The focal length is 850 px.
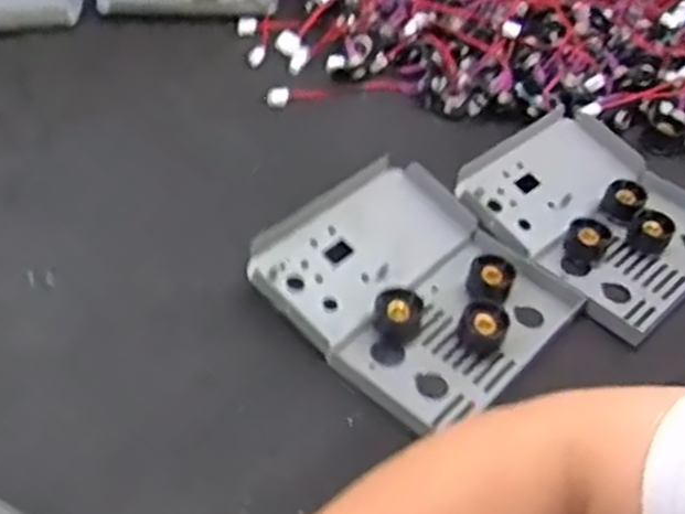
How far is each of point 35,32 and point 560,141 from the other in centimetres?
43.6

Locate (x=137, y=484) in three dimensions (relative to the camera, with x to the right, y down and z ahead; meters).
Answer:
(-0.105, 0.116, 0.438)

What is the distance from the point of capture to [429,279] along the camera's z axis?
0.569 metres

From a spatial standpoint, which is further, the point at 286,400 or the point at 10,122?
the point at 10,122

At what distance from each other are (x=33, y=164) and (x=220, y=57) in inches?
7.83

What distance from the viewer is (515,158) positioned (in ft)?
2.118

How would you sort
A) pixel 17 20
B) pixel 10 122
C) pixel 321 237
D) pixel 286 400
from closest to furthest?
pixel 286 400 → pixel 321 237 → pixel 10 122 → pixel 17 20

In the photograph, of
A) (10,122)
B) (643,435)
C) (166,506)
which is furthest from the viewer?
(10,122)

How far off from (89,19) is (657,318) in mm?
516

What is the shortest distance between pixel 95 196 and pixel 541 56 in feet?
1.277

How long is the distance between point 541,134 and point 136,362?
0.364m

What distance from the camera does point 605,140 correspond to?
27.10 inches

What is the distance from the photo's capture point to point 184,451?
453 mm

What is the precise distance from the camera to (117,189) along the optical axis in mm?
603

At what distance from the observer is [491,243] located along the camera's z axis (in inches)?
23.29

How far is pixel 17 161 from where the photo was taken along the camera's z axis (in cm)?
60.2

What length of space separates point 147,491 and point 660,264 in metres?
0.387

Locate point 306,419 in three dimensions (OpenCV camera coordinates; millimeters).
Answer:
(-20, 92, 481)

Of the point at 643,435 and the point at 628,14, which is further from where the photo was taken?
the point at 628,14

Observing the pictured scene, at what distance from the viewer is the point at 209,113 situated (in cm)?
68.8

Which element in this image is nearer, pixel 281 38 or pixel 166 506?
pixel 166 506

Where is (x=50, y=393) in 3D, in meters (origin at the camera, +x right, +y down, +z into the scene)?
(-0.158, 0.074, 0.466)

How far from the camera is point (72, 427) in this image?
453 mm
